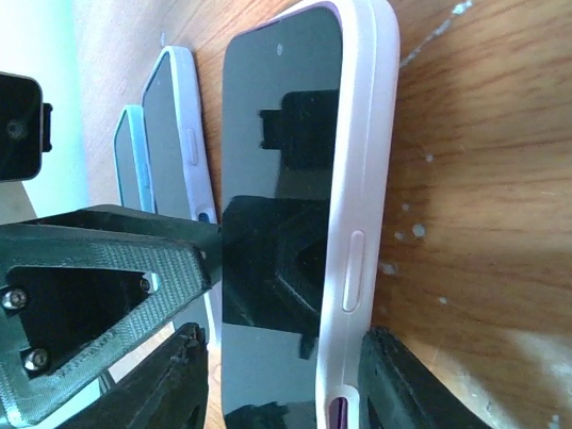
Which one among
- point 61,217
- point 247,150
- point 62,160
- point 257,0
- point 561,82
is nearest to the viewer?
point 561,82

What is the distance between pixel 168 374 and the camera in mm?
69

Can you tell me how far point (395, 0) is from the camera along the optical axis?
0.097 meters

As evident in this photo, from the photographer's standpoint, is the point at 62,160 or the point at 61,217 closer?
the point at 61,217

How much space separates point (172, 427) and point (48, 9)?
76.8 centimetres

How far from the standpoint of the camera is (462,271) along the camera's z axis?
0.090 m

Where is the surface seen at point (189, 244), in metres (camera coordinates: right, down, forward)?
(-0.030, 0.009, 0.128)

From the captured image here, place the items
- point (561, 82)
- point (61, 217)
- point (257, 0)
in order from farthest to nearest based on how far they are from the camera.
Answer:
point (61, 217), point (257, 0), point (561, 82)

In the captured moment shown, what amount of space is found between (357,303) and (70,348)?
110mm

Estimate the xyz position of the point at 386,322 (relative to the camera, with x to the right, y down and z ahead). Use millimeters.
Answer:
(27, 28, 112)

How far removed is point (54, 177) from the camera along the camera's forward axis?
650 millimetres

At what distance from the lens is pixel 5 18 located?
61.5 cm

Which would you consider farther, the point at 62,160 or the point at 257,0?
the point at 62,160

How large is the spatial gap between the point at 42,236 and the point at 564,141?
138mm

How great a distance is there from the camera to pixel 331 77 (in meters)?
0.083

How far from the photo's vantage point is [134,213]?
0.574 ft

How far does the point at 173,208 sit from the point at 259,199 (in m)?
0.113

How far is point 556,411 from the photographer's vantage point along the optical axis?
0.253 ft

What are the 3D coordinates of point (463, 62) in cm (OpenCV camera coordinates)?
(3.6, -3.1, 8.4)

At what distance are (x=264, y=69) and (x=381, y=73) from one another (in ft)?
0.133

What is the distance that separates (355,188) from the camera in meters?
0.083

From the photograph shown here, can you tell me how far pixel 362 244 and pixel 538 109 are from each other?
0.040 m
